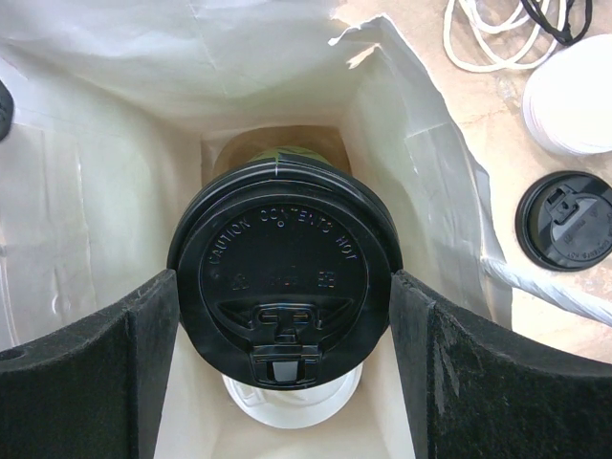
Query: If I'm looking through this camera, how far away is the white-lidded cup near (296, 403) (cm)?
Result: approx. 24.4 cm
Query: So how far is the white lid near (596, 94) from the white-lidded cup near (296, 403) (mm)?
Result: approx. 319 mm
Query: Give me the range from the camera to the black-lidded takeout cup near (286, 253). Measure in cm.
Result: approx. 14.3 cm
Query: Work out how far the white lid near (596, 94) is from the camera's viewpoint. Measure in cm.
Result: approx. 32.6 cm
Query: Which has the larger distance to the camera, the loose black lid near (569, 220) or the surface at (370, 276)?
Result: the loose black lid near (569, 220)
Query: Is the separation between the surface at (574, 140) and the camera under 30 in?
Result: yes
